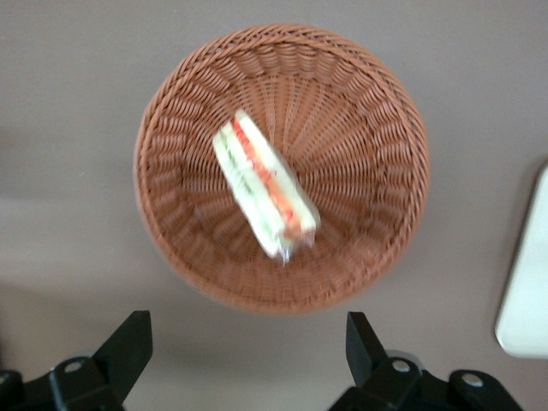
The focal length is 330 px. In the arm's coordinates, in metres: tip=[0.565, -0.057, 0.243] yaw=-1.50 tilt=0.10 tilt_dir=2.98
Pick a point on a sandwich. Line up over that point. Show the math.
Sandwich: at (265, 195)
Spot straight below the gripper: (263, 237)
Error right in the image ≈ 0.000 m
Error up in the image ≈ 0.031 m
Image right, in the arm's axes = (cos(yaw), sin(yaw)) = (cos(-1.50), sin(-1.50)) = (0.071, -0.997)
Image up, in the arm's axes = (-sin(yaw), cos(yaw)) = (0.997, 0.071)
Move = error right × image right + error up × image up = 0.000 × (0.071, -0.997) + 0.031 × (0.997, 0.071) = (0.031, 0.002) m
New position = tip + move = (0.565, -0.057) + (0.031, 0.002) = (0.596, -0.055) m
Length of the move = √(0.031² + 0.002²) = 0.031 m
Lined up already (within 0.02 m)? 0.031 ≥ 0.02, so no
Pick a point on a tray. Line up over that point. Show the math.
Tray: at (525, 291)
Spot straight below the gripper: (263, 237)
Error right in the image ≈ 0.322 m
Error up in the image ≈ -0.117 m
Image right, in the arm's axes = (cos(yaw), sin(yaw)) = (cos(-1.50), sin(-1.50)) = (0.071, -0.997)
Image up, in the arm's axes = (-sin(yaw), cos(yaw)) = (0.997, 0.071)
Move = error right × image right + error up × image up = 0.322 × (0.071, -0.997) + (-0.117) × (0.997, 0.071) = (-0.094, -0.329) m
New position = tip + move = (0.565, -0.057) + (-0.094, -0.329) = (0.471, -0.386) m
Length of the move = √((-0.094)² + (-0.329)²) = 0.342 m
Lined up already (within 0.02 m)? 0.342 ≥ 0.02, so no
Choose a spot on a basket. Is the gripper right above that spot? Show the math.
Basket: at (181, 111)
Spot straight below the gripper: (263, 237)
Error right in the image ≈ -0.085 m
Error up in the image ≈ 0.103 m
Image right, in the arm's axes = (cos(yaw), sin(yaw)) = (cos(-1.50), sin(-1.50)) = (0.071, -0.997)
Image up, in the arm's axes = (-sin(yaw), cos(yaw)) = (0.997, 0.071)
Move = error right × image right + error up × image up = -0.085 × (0.071, -0.997) + 0.103 × (0.997, 0.071) = (0.097, 0.092) m
New position = tip + move = (0.565, -0.057) + (0.097, 0.092) = (0.662, 0.035) m
Length of the move = √(0.097² + 0.092²) = 0.134 m
Lined up (within 0.02 m)? 0.134 ≥ 0.02, so no
